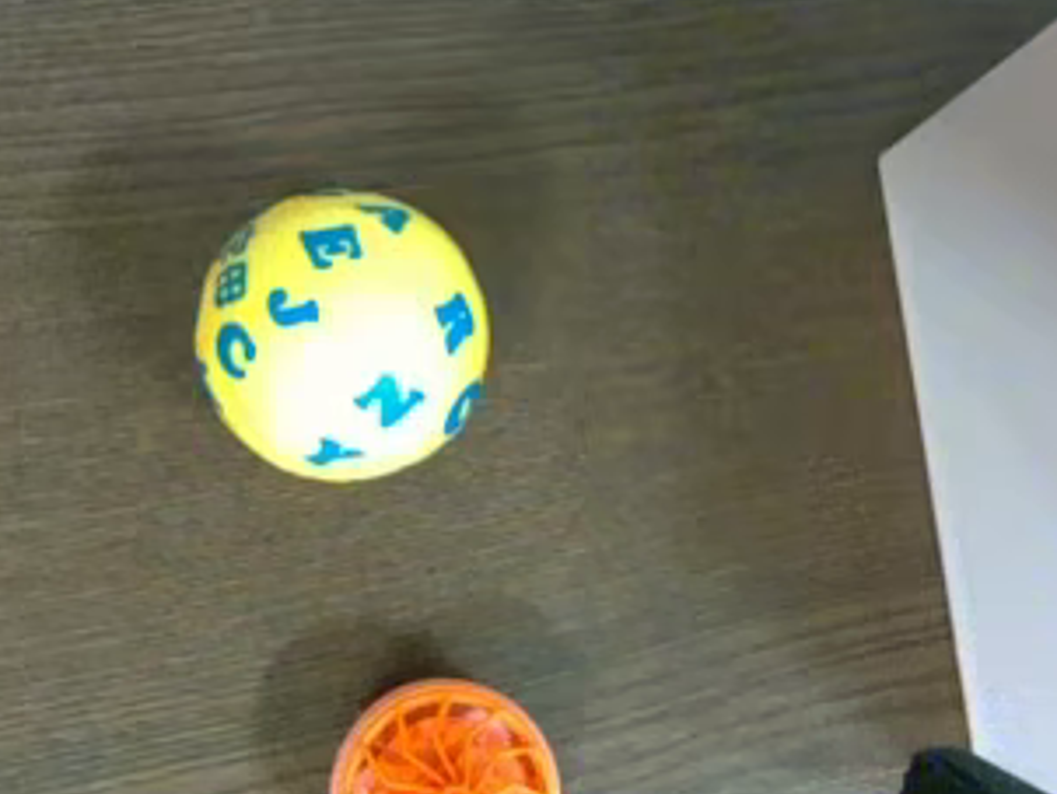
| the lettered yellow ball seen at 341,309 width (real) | 6.3 cm |
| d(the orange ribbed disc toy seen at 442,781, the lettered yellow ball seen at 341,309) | 10.6 cm |
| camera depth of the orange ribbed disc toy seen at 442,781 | 25.1 cm |
